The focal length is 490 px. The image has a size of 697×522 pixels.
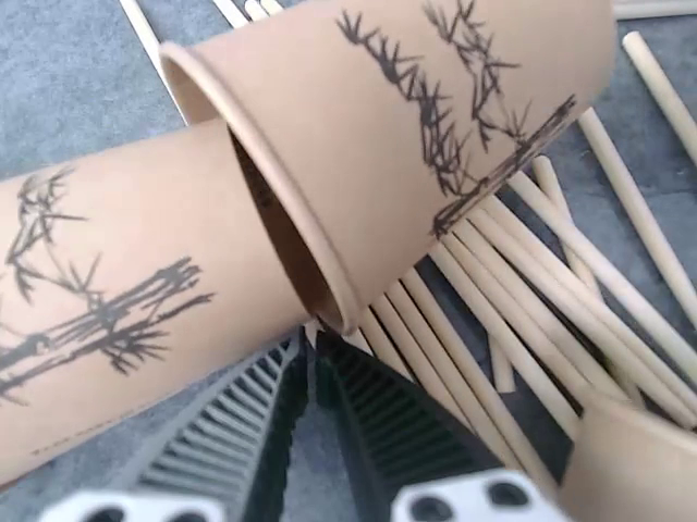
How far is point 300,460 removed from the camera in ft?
0.470

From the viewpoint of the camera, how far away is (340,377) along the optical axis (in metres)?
0.109

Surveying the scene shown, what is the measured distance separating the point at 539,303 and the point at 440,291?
0.029 m

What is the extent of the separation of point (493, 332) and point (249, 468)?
90 mm

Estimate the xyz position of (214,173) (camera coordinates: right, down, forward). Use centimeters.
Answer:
(-2.4, -1.7, 9.1)

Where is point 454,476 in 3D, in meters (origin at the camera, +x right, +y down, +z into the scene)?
(0.017, 0.034, 0.078)

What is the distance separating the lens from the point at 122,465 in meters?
0.149

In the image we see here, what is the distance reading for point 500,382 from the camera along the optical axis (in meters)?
0.144

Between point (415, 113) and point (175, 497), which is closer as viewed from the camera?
point (175, 497)

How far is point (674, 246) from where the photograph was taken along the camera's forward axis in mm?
148

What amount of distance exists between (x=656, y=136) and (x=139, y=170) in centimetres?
15.3

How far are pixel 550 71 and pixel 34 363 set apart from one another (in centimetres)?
11.7

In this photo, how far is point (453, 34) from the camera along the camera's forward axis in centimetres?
9.8

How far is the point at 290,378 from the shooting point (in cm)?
10.9

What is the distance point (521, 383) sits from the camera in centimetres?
14.5

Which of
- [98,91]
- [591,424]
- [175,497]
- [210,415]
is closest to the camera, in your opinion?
[175,497]

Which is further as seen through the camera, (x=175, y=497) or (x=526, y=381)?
(x=526, y=381)

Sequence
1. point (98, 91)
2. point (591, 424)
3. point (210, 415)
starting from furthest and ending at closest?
point (98, 91), point (591, 424), point (210, 415)

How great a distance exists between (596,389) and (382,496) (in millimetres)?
90

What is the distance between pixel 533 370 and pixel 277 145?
0.328ft

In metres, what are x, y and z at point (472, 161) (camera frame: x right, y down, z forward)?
(0.027, -0.022, 0.107)

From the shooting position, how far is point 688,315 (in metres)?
0.142

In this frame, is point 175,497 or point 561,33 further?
point 561,33
